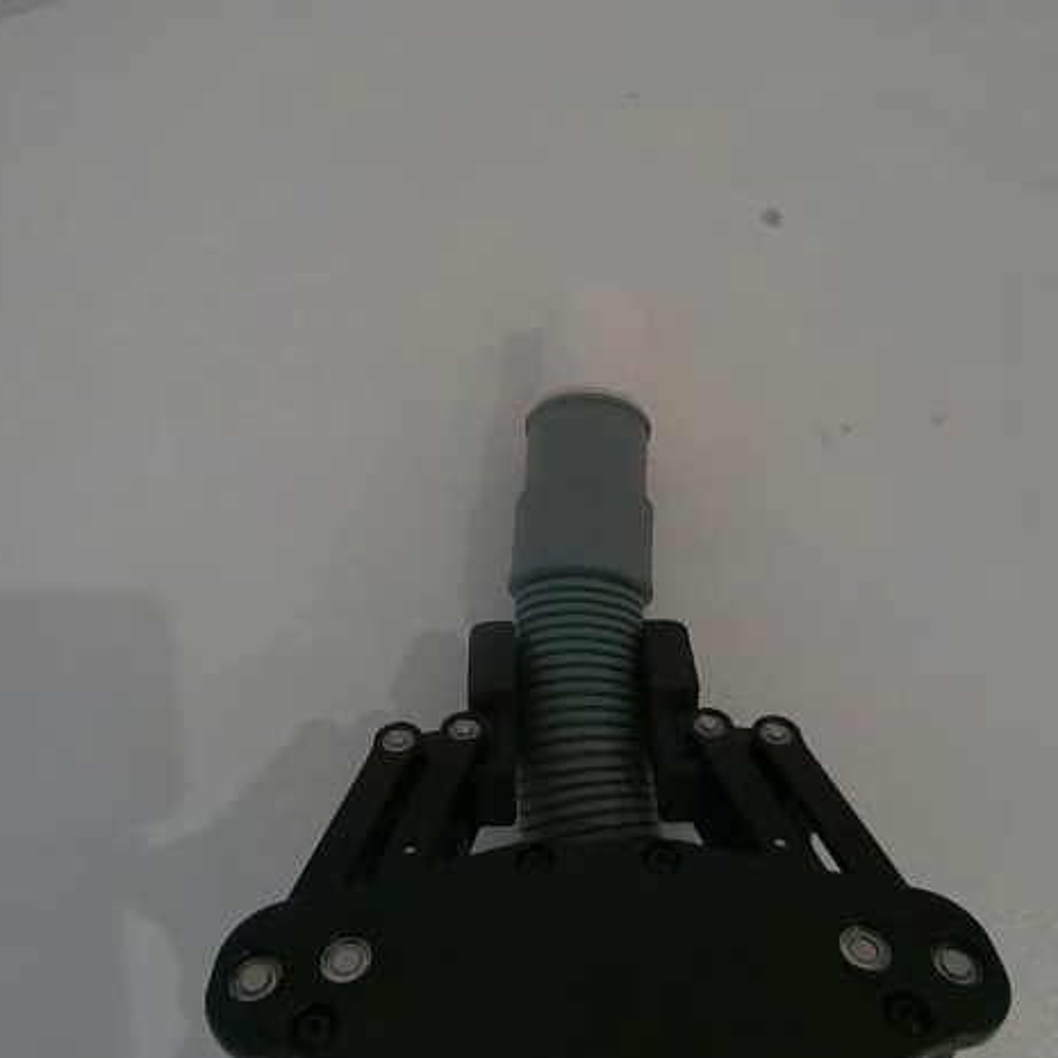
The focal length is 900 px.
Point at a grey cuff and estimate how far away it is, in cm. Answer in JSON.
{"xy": [583, 492], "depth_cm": 17.5}
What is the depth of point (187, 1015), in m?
0.166
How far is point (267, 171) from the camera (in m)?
0.264
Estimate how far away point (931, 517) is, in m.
0.205
